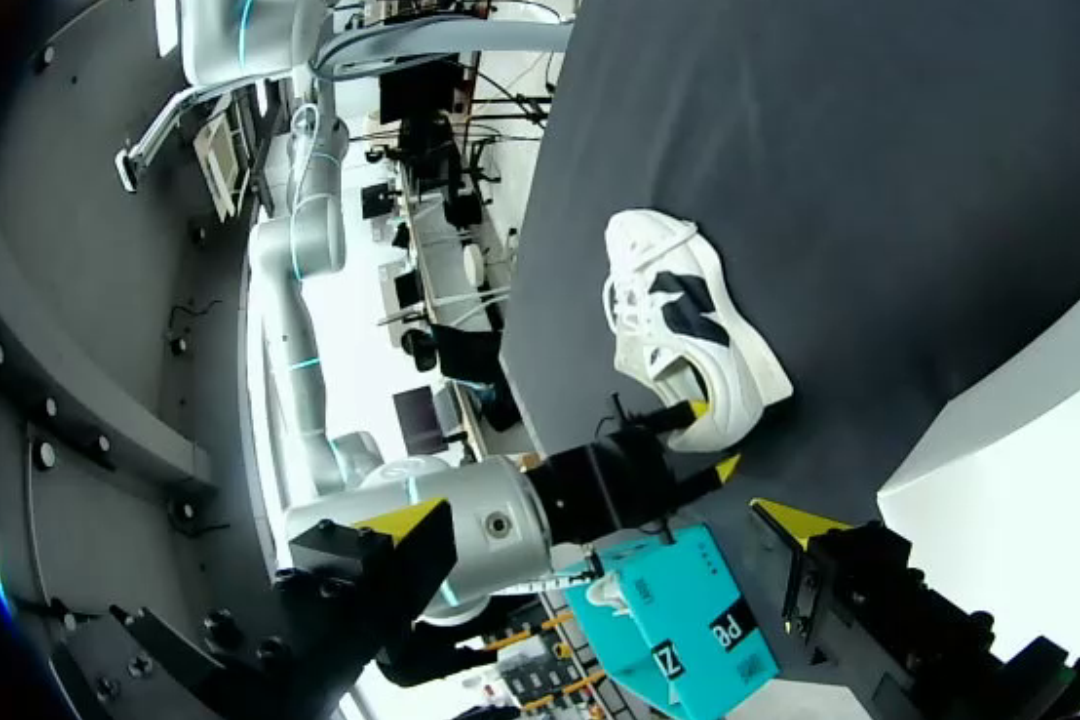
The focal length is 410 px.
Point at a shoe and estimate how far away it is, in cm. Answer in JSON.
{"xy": [689, 346], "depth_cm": 36.0}
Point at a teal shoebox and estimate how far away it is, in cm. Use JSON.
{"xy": [689, 648], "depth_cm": 43.2}
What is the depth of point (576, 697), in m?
2.162
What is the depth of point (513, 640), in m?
1.864
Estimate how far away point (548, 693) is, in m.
2.109
